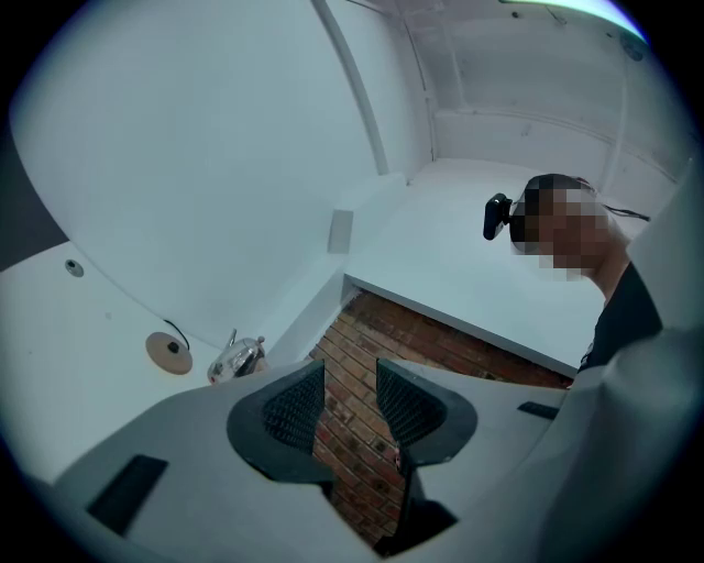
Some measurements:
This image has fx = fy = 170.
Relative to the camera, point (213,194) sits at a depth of 43.1cm.
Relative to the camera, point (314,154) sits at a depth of 64.5cm.
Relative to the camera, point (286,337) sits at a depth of 66.0cm.
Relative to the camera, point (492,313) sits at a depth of 45.4cm.
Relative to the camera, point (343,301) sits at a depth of 87.0cm.
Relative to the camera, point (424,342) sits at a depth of 62.3cm.
